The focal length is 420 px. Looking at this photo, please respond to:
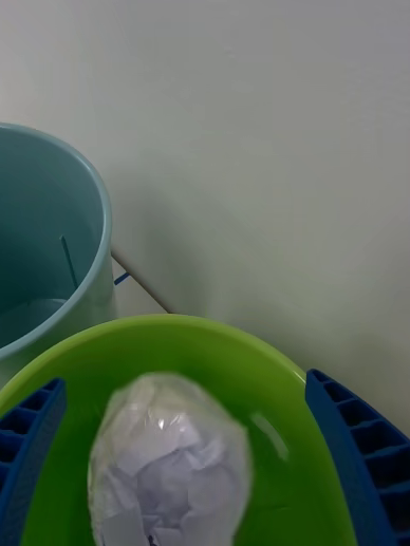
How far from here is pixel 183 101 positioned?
0.839 feet

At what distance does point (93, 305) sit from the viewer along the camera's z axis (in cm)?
22.3

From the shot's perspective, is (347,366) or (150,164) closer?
(347,366)

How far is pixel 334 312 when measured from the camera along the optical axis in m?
0.261

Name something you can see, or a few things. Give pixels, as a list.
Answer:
- trash [169,488]

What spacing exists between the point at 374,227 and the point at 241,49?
0.359ft

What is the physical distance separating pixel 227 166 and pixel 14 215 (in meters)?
0.181

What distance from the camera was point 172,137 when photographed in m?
0.283

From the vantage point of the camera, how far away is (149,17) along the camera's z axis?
0.235 meters

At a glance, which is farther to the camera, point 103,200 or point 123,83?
point 123,83

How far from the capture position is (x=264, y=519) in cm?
24.0

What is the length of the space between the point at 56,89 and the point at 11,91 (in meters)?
0.121

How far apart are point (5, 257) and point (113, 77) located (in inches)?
7.05

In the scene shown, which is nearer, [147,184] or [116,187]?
[147,184]

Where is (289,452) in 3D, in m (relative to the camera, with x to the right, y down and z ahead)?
(0.045, 0.097, 0.226)

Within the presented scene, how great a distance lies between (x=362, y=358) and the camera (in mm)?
266

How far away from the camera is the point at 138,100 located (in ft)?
0.944

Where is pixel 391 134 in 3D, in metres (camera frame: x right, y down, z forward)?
(0.077, -0.058, 0.175)
